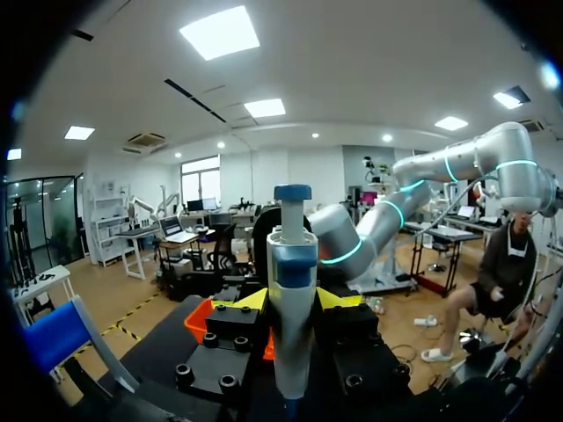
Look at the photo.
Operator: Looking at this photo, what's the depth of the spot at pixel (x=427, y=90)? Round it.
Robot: The spot at pixel (x=427, y=90) sits about 1.64 m away.
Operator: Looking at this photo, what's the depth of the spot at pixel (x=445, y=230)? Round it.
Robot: The spot at pixel (x=445, y=230) sits about 1.62 m away.
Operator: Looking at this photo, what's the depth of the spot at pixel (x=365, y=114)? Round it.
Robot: The spot at pixel (x=365, y=114) sits about 2.97 m away.
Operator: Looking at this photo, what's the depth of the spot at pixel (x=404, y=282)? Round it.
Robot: The spot at pixel (x=404, y=282) sits about 1.86 m away.
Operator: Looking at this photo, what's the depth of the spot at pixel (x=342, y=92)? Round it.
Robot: The spot at pixel (x=342, y=92) sits about 2.22 m away.
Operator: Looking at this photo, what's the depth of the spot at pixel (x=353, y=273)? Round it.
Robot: The spot at pixel (x=353, y=273) sits about 0.37 m away.
